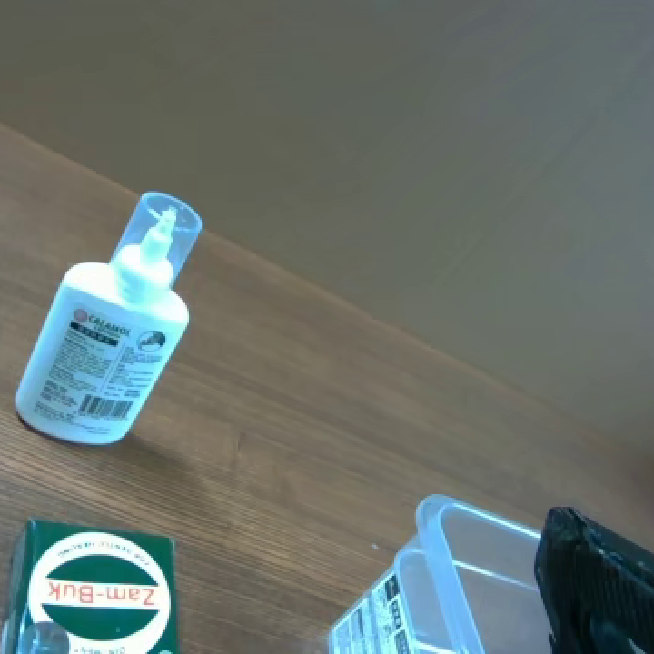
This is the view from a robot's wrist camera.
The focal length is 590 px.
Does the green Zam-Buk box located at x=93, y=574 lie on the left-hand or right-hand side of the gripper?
Left!

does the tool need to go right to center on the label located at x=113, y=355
No

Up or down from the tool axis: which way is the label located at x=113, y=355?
Go down.

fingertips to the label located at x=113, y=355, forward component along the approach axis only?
17.6cm from the fingertips.

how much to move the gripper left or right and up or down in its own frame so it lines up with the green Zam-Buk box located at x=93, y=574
Move the gripper 6.6cm left and 12.0cm down.

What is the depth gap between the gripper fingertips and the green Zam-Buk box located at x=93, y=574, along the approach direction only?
9.6cm along the approach axis.

